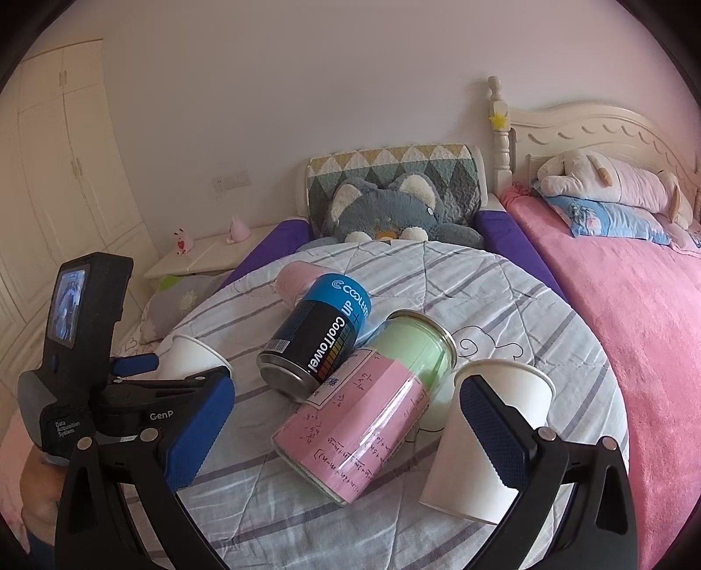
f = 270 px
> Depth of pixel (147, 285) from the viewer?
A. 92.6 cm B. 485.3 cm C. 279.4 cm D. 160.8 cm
D
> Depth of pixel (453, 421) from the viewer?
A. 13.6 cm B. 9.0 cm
A
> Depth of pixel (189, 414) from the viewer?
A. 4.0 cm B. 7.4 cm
B
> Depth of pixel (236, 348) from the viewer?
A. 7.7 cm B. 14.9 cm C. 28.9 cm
C
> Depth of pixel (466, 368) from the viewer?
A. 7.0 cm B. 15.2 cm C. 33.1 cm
B
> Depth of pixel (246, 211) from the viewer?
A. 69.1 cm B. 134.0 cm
B
